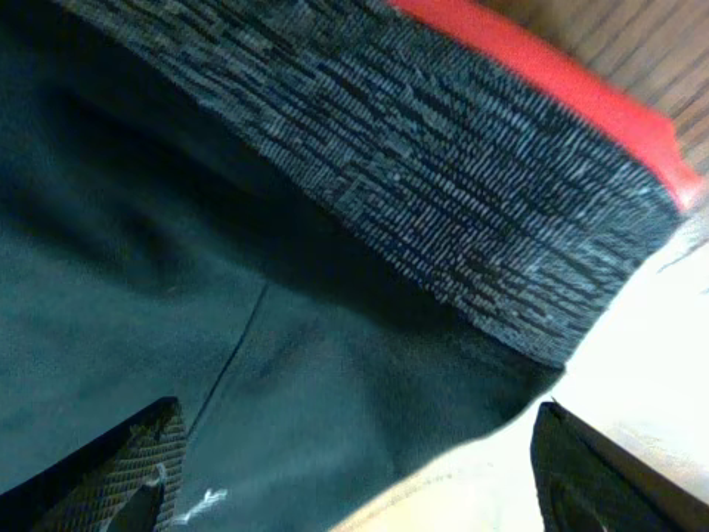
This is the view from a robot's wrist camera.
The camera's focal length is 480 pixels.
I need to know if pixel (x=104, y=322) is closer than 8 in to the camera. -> Yes.
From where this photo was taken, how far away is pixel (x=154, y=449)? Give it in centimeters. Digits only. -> 8.1
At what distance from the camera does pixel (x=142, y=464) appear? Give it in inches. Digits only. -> 3.0
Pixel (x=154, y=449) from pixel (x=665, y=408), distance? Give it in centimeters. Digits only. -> 13.9
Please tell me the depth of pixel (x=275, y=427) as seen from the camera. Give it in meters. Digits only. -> 0.148
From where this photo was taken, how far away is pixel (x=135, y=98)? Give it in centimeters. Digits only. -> 10.5
